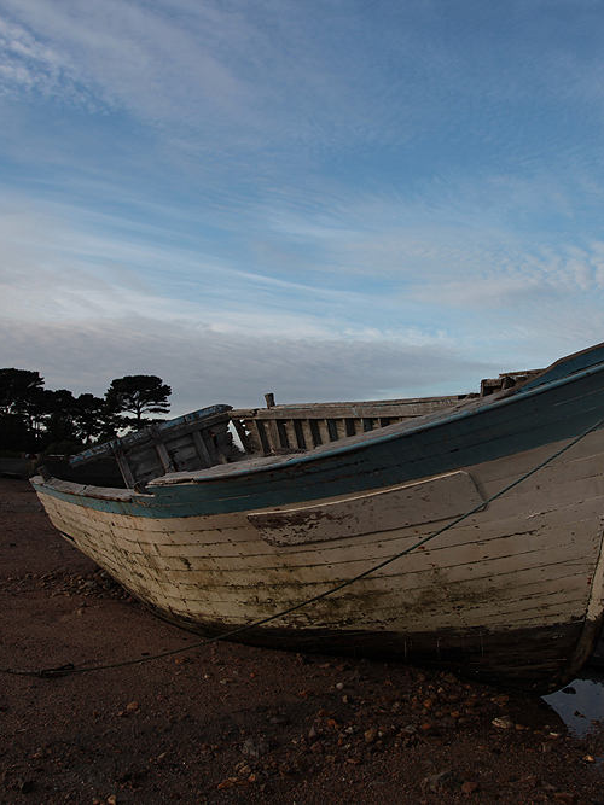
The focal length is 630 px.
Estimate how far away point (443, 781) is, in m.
3.633
